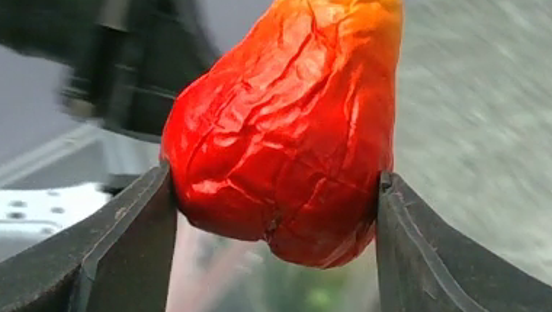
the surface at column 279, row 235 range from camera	0.138 meters
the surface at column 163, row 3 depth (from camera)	0.305 meters
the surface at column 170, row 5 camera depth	0.306 meters
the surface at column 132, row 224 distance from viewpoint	0.109 meters
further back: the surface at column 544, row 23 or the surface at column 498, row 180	The surface at column 544, row 23
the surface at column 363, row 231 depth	0.142 meters
